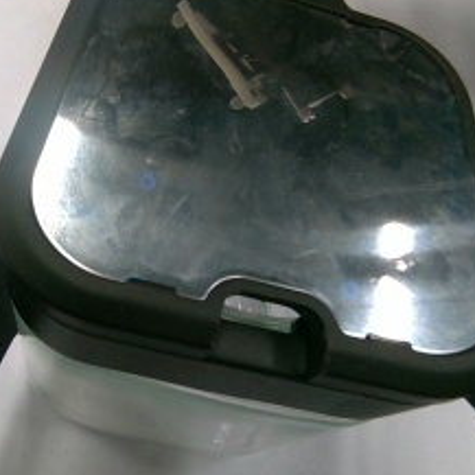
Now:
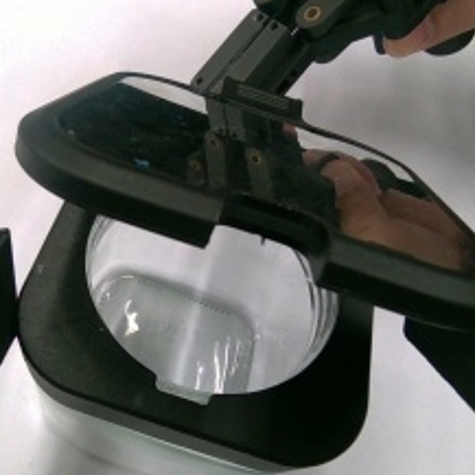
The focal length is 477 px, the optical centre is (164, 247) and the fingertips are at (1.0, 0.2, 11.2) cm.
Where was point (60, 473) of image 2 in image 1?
[60, 465]
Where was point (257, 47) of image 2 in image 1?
out of view
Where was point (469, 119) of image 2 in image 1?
out of view
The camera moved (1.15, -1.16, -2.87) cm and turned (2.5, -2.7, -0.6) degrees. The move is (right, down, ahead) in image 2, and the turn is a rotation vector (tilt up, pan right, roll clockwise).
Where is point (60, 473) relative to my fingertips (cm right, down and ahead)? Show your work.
Match in image 1: (60, 465)
Lens distortion: small
Corrected for the turn = (60, 465) rotated by (-2.5, 2.7, 0.6) degrees = (79, 487)
Disparity in x = 79 − 60 = 19 px
Pixels from centre = 79 − 164 = -85 px
Depth = (focal length × move right − pixels from centre × move ahead) / disparity = (477 × 1.15 − (-85) × (-2.87)) / 19 = (548.55 − 243.95) / 19 = 304.6 / 19 = 16.0 cm
Right of the camera = (x − centre x) × depth / focal length = (60 − 164) × 16.0 / 477 = -3.5 cm
Down from the camera = (y − centre y) × depth / focal length = (473 − 247) × 16.0 / 477 = 7.6 cm
From the fingertips = (right, down, depth) − fingertips = (-3.5, 7.6, 16.0) − (1.0, 0.2, 11.2) = (-4.5, 7.4, 4.8) cm
Between the fingers? no
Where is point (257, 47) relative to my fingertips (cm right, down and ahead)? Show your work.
Match in image 1: out of view, so can't triangulate
Depth by eye ≈ 15.2 cm
Right of the camera = (x − centre x) × depth / focal length = (257 − 164) × 15.2 / 477 = 3.0 cm
Down from the camera = (y − centre y) × depth / focal length = (47 − 247) × 15.2 / 477 = -6.4 cm
From the fingertips = (right, down, depth) − fingertips = (3.0, -6.4, 15.2) − (1.0, 0.2, 11.2) = (2.0, -6.6, 4.0) cm
Between the fingers? no
